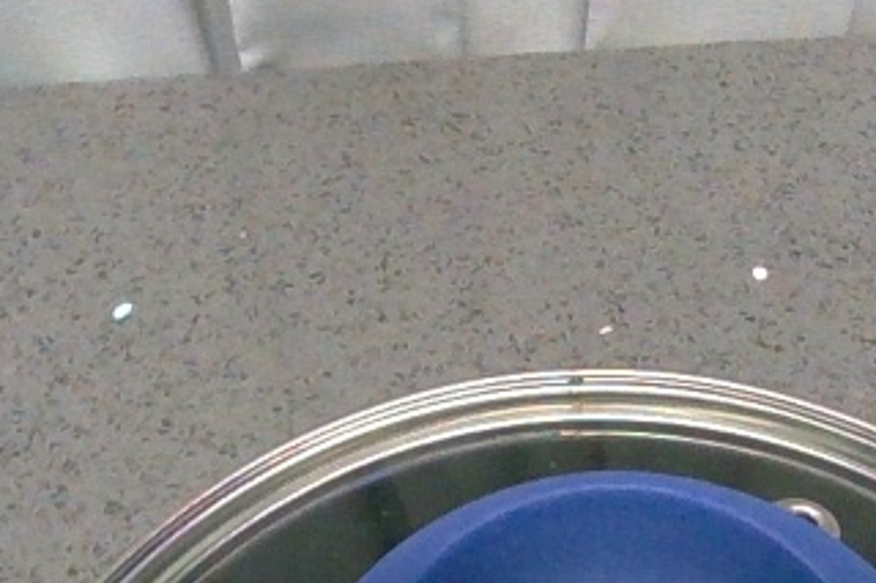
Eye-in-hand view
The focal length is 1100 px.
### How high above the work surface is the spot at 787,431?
9.0 cm.

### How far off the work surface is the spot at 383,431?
9.2 cm.

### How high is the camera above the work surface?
21.6 cm.

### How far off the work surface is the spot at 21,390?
0.0 cm.

